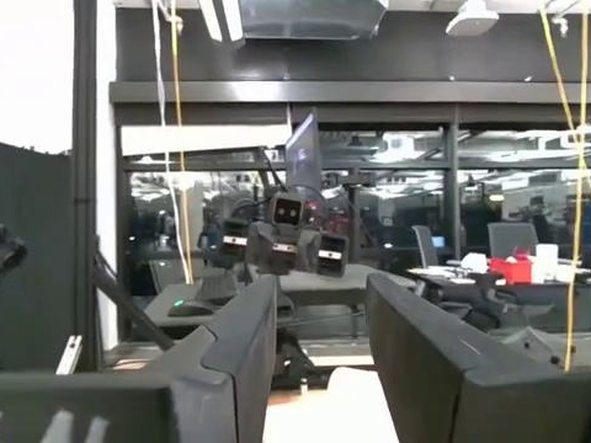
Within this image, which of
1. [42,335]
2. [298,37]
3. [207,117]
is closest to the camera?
[42,335]

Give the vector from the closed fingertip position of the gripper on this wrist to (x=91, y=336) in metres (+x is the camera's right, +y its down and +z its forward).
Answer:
(-0.394, 0.199, 0.636)

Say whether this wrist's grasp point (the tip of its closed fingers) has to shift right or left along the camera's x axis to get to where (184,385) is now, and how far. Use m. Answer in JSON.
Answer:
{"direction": "left", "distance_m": 0.019}

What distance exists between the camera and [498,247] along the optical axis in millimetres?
3522

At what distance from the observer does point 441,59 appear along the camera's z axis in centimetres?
370.9

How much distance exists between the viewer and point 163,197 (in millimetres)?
3731

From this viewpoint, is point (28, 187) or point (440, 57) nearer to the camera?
point (28, 187)

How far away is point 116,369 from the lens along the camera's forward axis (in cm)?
81.1

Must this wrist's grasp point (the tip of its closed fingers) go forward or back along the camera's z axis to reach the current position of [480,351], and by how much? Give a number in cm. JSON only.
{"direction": "back", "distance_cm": 4.4}

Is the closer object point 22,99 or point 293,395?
point 293,395

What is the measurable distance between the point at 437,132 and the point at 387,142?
0.507 metres

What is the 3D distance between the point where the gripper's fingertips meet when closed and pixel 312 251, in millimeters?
486

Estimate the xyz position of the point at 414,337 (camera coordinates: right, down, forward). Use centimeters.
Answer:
(2.2, 2.2, 7.5)

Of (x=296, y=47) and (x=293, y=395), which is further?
(x=296, y=47)

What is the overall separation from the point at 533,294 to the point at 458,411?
3024mm

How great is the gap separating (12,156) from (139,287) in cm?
154.4

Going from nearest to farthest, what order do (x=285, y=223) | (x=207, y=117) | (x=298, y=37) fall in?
(x=285, y=223), (x=298, y=37), (x=207, y=117)

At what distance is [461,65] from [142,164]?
122.13 inches

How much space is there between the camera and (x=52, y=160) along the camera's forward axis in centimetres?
312.1

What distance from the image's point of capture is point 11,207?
271.1 cm

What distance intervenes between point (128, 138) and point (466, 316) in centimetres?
342.5

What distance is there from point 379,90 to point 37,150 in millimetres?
2910

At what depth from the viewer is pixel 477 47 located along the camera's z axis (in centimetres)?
372.9

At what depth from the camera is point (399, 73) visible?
3.686 m

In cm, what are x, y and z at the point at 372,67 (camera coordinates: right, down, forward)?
(70.5, -141.6, 367.2)

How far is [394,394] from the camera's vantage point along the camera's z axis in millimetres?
86

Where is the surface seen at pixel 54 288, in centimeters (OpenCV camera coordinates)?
(-180.6, 50.4, 295.2)
